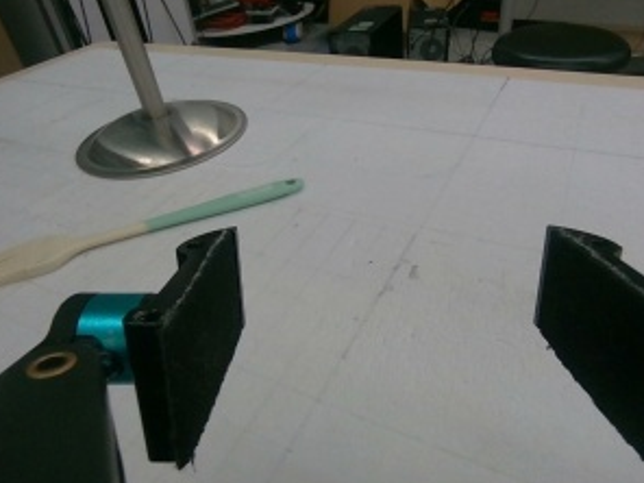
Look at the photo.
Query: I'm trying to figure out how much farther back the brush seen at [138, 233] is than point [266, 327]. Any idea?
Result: About 7.5 cm.
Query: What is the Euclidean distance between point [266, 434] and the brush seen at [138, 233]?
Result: Somewhere around 17.3 cm.
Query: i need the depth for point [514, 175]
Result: 31.2 cm or so.
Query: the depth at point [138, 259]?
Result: Roughly 28.7 cm.
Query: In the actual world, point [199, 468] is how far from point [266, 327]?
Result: About 7.1 cm, straight-line.
